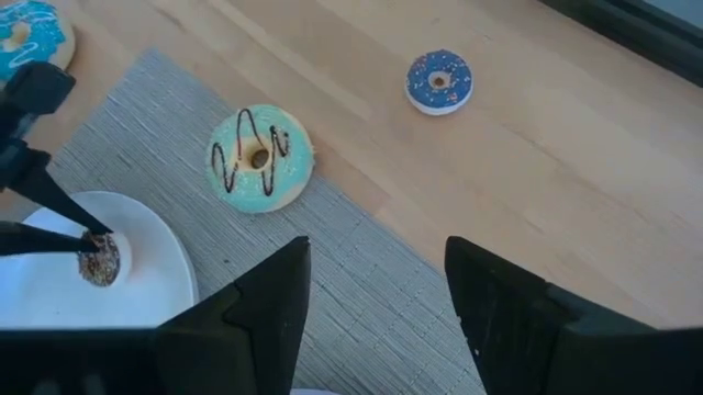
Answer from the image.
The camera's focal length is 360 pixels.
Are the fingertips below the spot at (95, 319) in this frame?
no
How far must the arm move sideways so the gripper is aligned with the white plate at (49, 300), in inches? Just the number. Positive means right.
-10
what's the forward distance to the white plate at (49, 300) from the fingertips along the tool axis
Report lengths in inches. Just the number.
6
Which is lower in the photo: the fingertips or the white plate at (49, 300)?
the white plate at (49, 300)
